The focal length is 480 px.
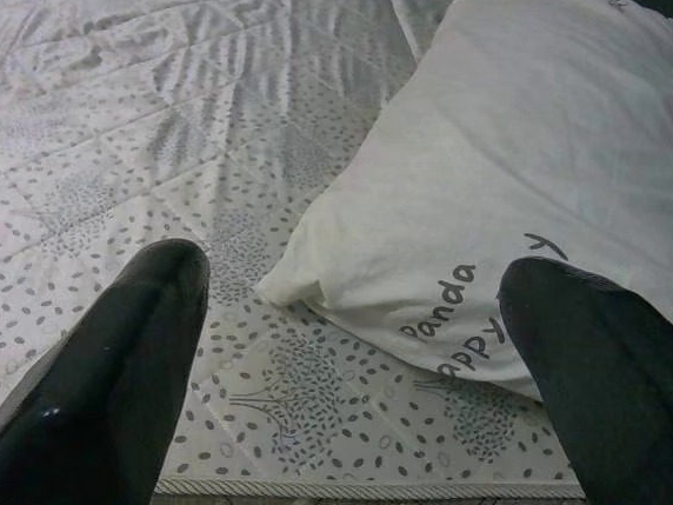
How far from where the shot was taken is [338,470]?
369 millimetres

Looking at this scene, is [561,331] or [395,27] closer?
[561,331]

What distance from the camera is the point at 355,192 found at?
0.41 meters

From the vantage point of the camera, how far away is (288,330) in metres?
0.42

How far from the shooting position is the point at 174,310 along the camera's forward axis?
8.0 cm

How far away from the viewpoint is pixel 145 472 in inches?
2.87

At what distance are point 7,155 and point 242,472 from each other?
39.0cm

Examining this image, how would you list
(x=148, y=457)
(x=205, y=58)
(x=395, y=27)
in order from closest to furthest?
1. (x=148, y=457)
2. (x=205, y=58)
3. (x=395, y=27)

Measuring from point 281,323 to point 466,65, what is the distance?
31.4 centimetres

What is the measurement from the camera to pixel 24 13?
614 mm

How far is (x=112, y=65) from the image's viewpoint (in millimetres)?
586

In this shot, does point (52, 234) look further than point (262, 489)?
Yes

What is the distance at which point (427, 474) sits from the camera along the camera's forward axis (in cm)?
38.1

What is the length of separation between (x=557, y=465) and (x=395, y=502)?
14.4 centimetres

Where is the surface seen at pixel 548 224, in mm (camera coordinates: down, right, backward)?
(-20, 156, -354)

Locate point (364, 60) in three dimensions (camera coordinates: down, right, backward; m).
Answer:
(-0.279, 0.041, -0.695)

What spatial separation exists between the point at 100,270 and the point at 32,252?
0.207 feet
